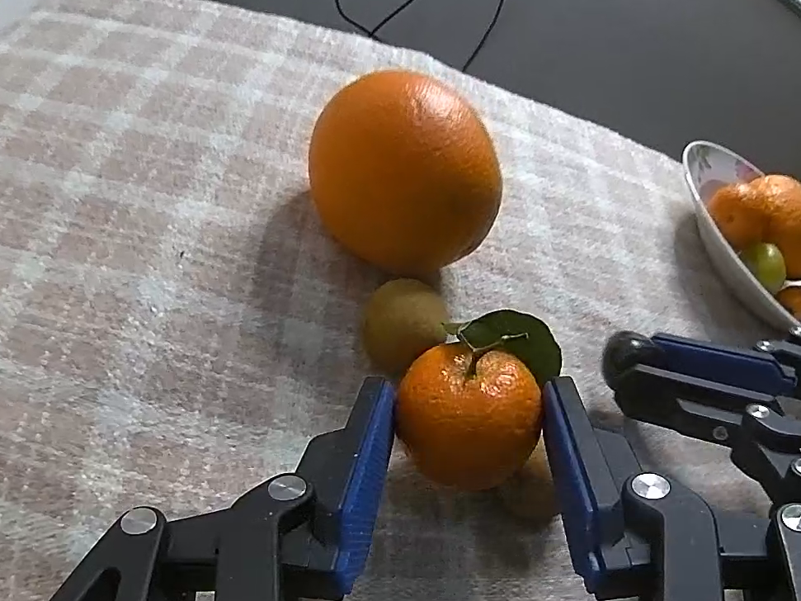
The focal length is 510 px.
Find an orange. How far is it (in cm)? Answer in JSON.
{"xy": [402, 157], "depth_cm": 14.8}
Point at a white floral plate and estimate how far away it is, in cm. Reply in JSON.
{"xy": [709, 164], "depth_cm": 32.5}
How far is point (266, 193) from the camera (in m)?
0.18
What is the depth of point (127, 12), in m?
0.21
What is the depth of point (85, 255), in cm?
12.8
